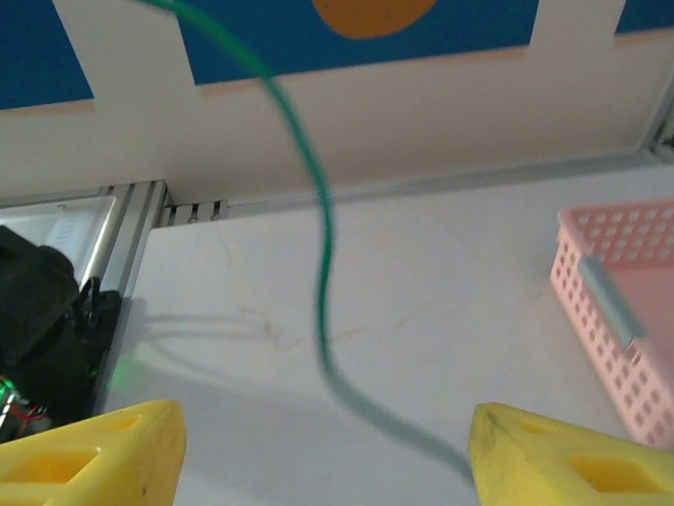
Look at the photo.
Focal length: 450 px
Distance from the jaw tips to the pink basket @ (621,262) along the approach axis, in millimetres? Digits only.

317

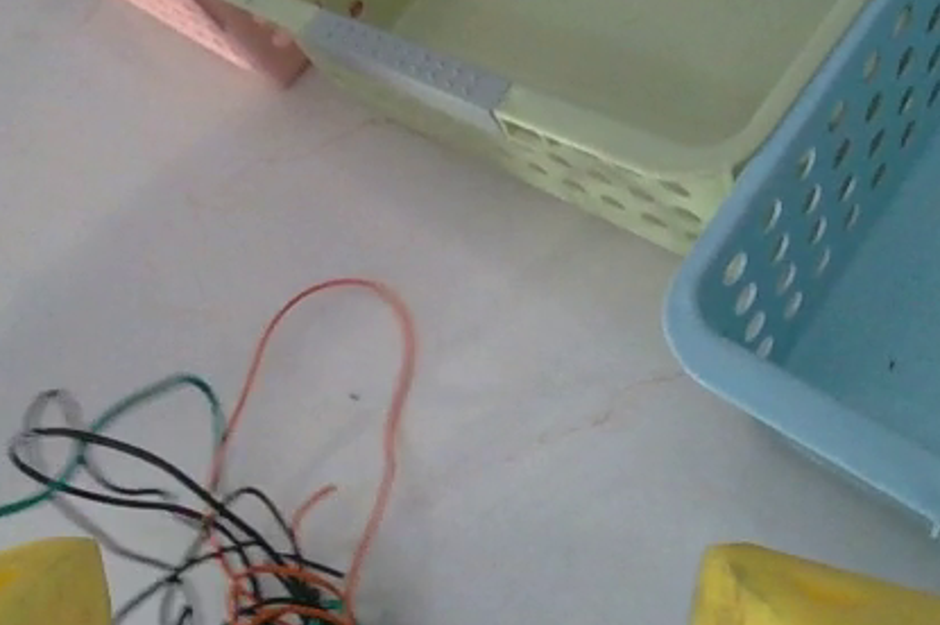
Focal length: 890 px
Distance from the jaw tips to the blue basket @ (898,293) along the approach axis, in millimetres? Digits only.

147

